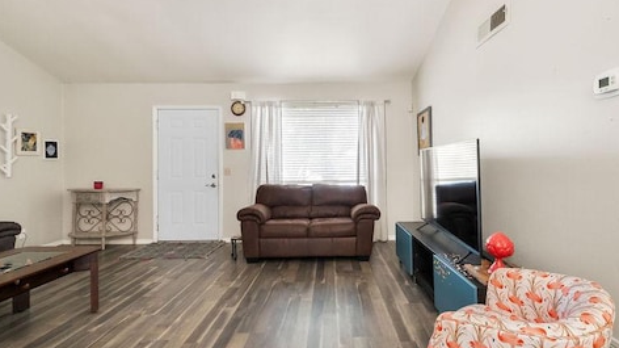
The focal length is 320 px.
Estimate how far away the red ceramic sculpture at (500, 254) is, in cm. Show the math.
Edge pixels: (495, 232), (495, 270)
Physical span ≈ 21.1 cm
Span in pixels = 270 - 232 = 38 px
Depth = focal length * physical span / span in pixels = 320 * 21.1 / 38 = 177.7 cm
